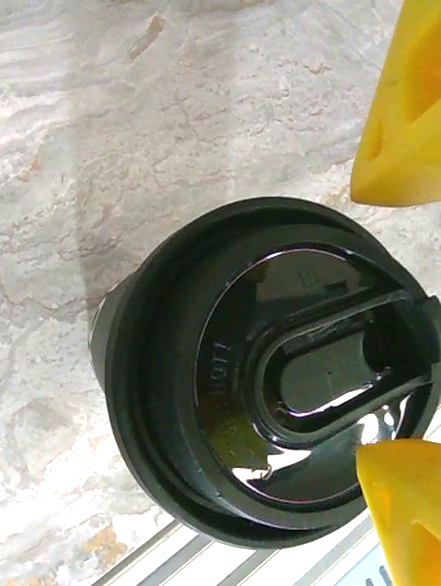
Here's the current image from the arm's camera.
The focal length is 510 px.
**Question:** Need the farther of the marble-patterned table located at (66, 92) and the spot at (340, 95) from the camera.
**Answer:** The spot at (340, 95)

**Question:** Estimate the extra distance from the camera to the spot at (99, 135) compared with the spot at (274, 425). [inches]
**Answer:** Around 4.3in

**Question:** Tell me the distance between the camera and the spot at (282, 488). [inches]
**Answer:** Around 4.8in

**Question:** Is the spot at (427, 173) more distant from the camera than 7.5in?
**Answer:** No

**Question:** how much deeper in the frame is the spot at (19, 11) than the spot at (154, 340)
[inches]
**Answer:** Around 3.8in

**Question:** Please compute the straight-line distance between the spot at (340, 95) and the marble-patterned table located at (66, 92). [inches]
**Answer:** Around 5.6in

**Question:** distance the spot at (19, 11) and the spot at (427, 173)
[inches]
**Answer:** Around 7.8in

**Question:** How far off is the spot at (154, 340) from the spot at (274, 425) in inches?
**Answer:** Around 1.3in

